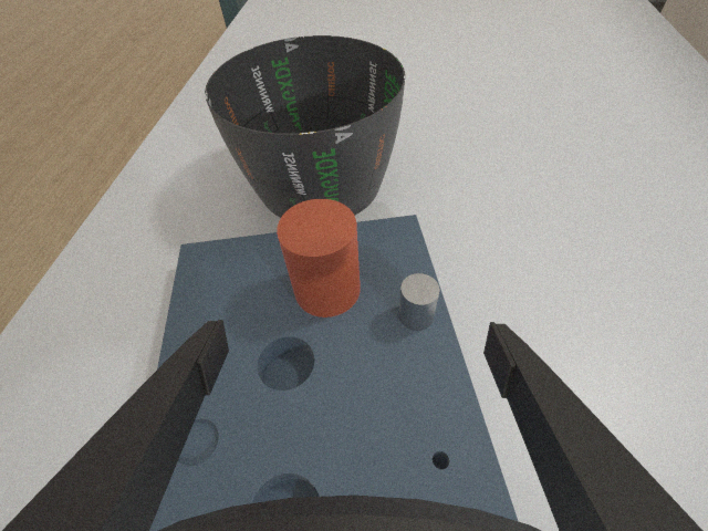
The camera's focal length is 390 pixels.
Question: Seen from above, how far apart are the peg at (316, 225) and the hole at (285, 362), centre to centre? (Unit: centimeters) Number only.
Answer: 5.2

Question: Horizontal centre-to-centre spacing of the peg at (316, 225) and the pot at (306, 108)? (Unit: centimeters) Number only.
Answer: 13.1

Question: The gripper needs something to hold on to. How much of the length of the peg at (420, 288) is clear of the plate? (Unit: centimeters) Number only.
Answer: 2.7

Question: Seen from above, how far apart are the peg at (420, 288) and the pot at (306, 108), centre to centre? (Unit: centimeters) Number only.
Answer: 16.5

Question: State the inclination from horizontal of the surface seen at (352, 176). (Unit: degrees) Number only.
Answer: 80

